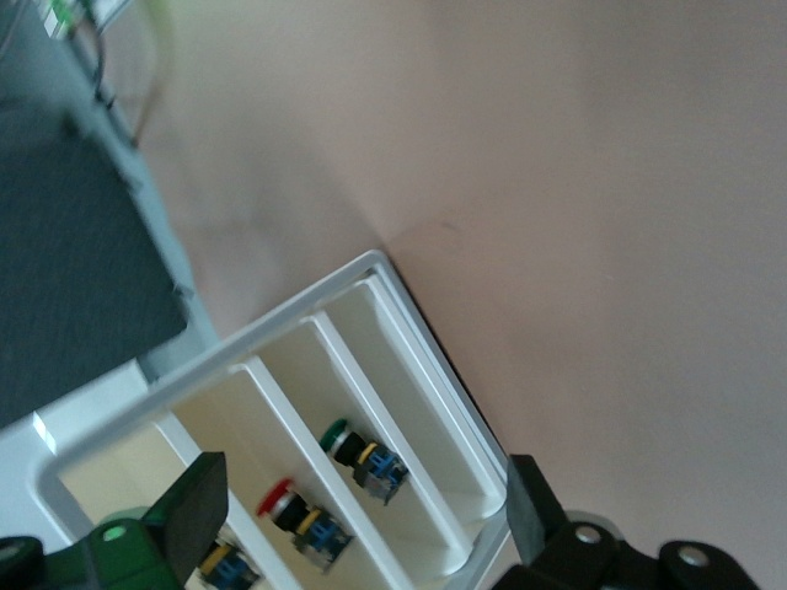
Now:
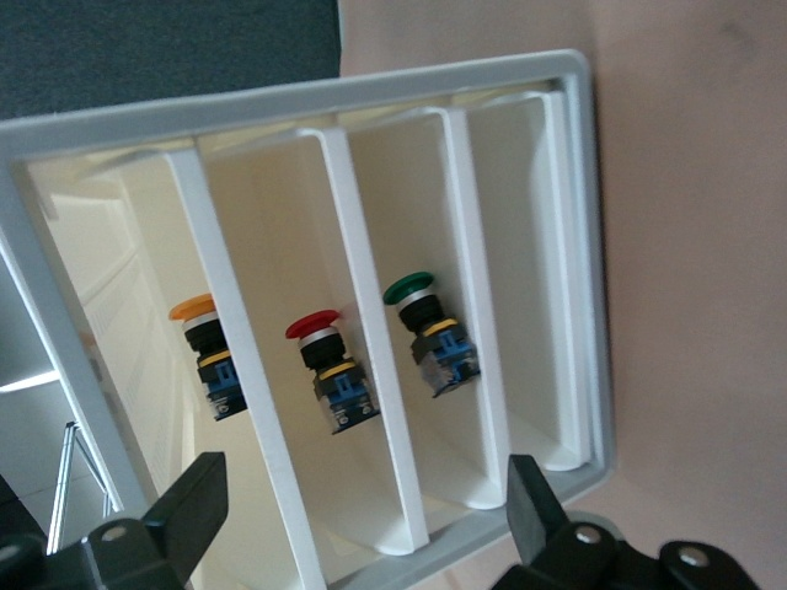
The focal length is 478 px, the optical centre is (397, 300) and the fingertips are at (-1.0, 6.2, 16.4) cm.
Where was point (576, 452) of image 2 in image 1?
[497, 495]
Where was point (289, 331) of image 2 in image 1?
[257, 511]
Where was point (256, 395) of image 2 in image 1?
[268, 561]
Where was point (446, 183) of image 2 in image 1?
[330, 356]
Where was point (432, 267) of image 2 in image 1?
[342, 414]
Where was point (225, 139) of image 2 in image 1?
[184, 396]
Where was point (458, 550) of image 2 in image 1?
out of view
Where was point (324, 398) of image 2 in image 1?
[308, 548]
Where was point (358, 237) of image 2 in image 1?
[293, 417]
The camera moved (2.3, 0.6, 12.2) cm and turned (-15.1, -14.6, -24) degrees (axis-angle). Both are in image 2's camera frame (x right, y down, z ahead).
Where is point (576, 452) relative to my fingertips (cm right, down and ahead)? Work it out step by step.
Same point in image 1: (497, 495)
Lens distortion: small
Corrected for the turn = (497, 495) rotated by (15.1, 14.6, 24) degrees = (553, 418)
Shift in y = 418 - 452 = -34 px
Pixels from centre = 418 - 300 = 118 px
Depth = (focal length × move down - pixels from centre × move ahead) / shift = (478 × 0.6 - 118 × 12.2) / (-34) = (286.8 - 1439.6) / (-34) = -1152.8 / (-34) = 33.9 cm
Right of the camera ≈ 12.7 cm
Down from the camera ≈ 10.9 cm
Offset = (right, down, depth) - fingertips = (12.7, 10.9, 33.9) - (-1.0, 6.2, 16.4) = (13.7, 4.7, 17.5) cm
Would closing now pinch that exact spot? no
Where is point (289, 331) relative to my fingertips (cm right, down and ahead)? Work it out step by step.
Same point in image 1: (257, 511)
Lens distortion: small
Corrected for the turn = (257, 511) rotated by (15.1, 14.6, 24) degrees = (344, 327)
Shift in x = 344 - 289 = 55 px
Pixels from centre = 344 - 397 = -53 px
Depth = (focal length × move right - pixels from centre × move ahead) / shift = (478 × 2.3 - (-53) × 12.2) / 55 = (1099.4 - (-646.6)) / 55 = 1746 / 55 = 31.7 cm
Right of the camera = (x - centre x) × depth / focal length = (289 - 397) × 31.7 / 478 = -7.2 cm
Down from the camera = (y - centre y) × depth / focal length = (331 - 300) × 31.7 / 478 = 2.1 cm
Offset = (right, down, depth) - fingertips = (-7.2, 2.1, 31.7) - (-1.0, 6.2, 16.4) = (-6.2, -4.1, 15.3) cm
Would closing now pinch that exact spot? no
